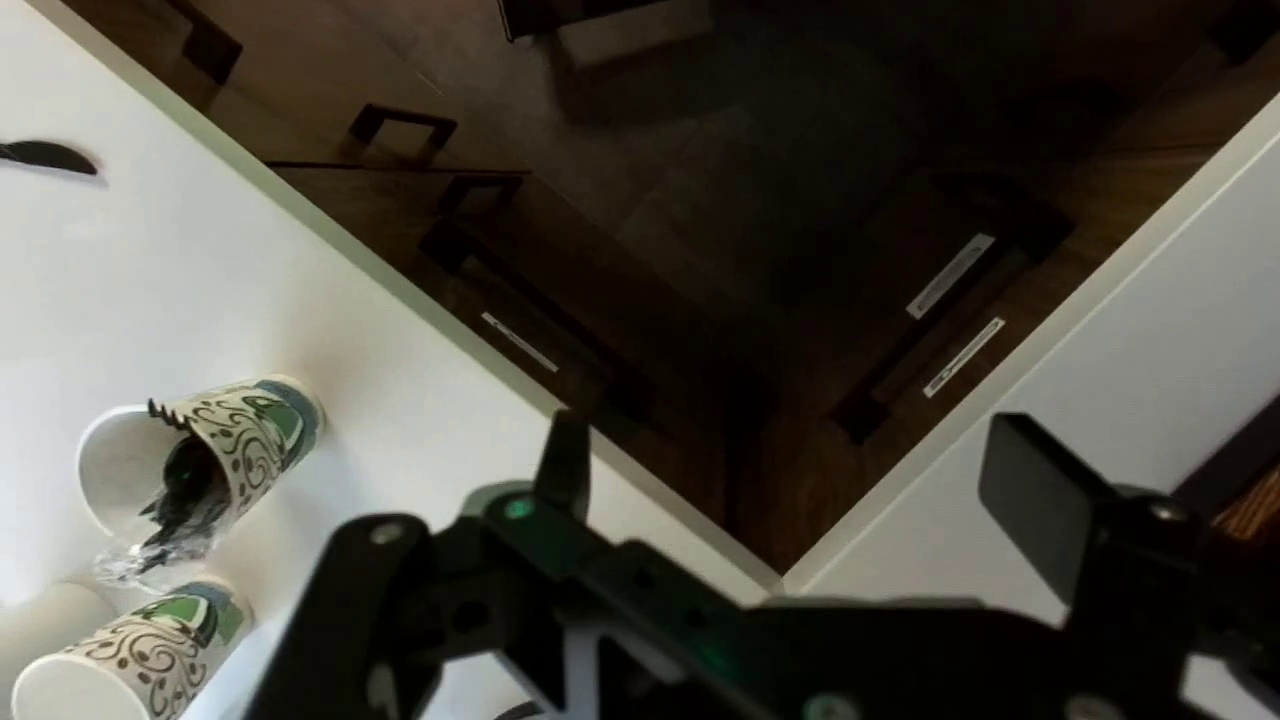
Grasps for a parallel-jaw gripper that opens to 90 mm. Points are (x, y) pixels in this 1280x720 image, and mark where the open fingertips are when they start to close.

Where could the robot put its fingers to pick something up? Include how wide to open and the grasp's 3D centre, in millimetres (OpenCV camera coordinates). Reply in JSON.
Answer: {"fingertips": [[155, 452], [168, 595]], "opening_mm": 76, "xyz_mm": [-231, 79, 352]}

